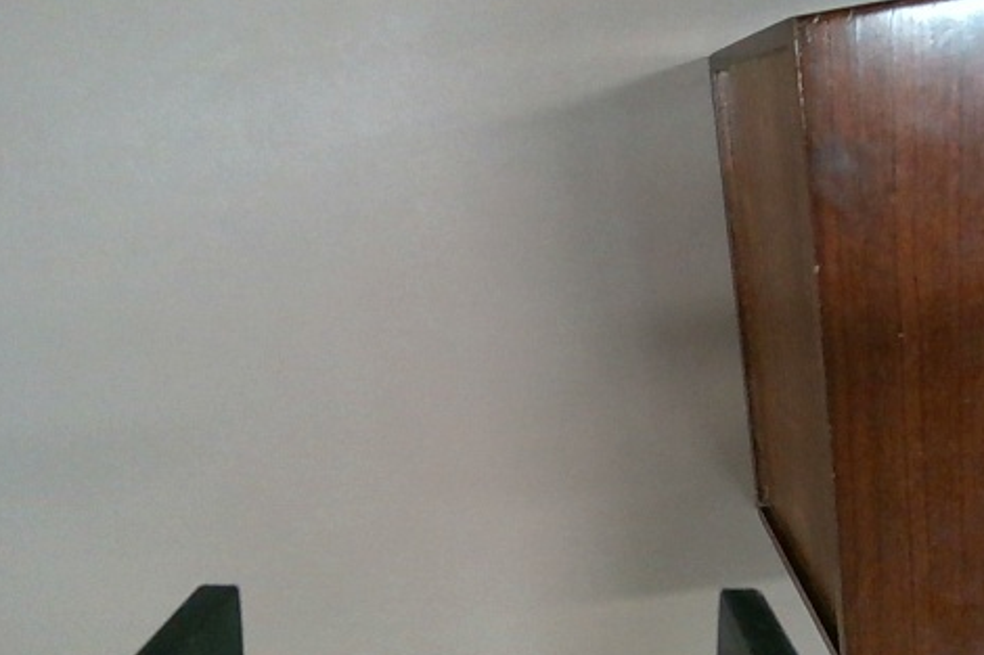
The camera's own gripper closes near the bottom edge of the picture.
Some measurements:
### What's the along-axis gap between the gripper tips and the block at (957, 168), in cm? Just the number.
21.5

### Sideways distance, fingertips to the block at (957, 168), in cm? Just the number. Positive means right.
20.5

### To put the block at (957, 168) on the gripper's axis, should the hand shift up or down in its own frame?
up

